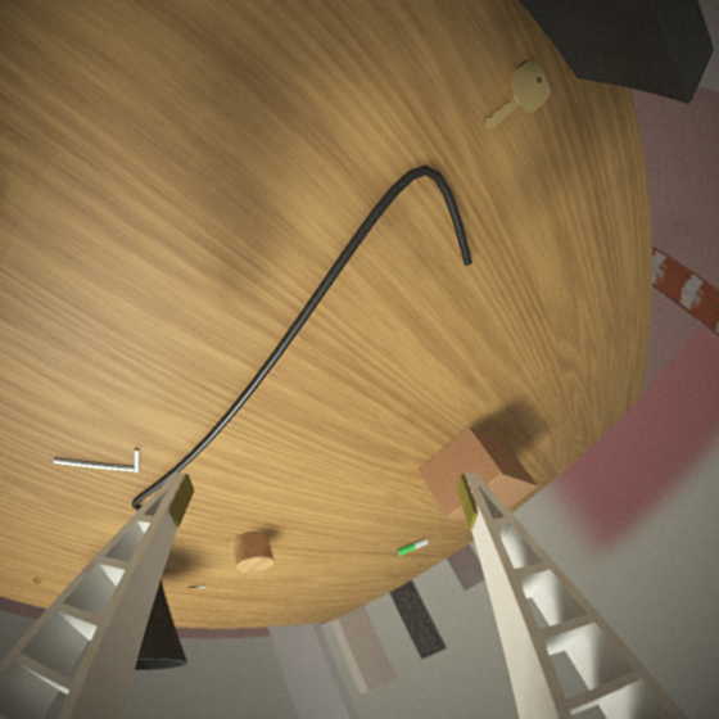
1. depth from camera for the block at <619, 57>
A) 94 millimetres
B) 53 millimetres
A
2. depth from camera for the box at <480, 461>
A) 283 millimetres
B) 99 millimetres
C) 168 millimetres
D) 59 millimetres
A
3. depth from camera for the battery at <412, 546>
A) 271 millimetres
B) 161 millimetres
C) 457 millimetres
C
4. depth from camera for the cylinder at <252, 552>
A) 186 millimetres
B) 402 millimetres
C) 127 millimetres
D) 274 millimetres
D
